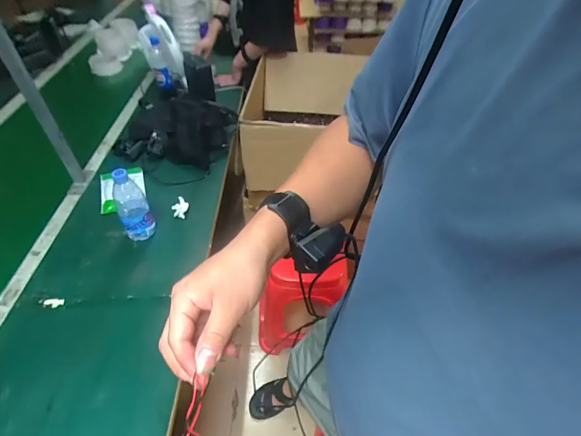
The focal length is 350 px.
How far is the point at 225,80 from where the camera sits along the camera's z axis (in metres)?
1.566

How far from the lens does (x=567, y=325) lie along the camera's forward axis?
18.5cm

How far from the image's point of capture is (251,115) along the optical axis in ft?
5.240

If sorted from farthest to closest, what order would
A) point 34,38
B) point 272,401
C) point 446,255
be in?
point 34,38, point 272,401, point 446,255

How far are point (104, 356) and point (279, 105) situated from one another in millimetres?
1202

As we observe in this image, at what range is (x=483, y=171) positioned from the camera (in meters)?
0.214

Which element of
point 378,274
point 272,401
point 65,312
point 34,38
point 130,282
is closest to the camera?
point 378,274

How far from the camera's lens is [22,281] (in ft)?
2.703

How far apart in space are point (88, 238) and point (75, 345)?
1.031 feet

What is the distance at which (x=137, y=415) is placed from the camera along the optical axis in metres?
0.664

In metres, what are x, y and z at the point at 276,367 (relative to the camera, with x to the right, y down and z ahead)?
(-0.059, 0.659, 1.547)

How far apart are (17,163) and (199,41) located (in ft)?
3.962

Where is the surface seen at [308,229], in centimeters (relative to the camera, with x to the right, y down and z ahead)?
(1.9, 1.3, 37.4)

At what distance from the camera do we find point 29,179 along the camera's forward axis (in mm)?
1054

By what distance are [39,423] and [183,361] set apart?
0.557 meters

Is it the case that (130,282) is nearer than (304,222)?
No

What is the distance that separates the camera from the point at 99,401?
0.667m

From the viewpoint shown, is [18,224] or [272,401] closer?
[18,224]

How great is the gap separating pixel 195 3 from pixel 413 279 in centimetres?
189.4

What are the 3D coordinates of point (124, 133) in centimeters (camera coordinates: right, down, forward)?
(-55.5, -28.4, 117.7)

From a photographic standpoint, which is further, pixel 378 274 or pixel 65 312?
pixel 65 312

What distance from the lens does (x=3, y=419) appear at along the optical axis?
63.3 centimetres

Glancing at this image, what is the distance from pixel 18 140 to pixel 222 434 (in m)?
1.166
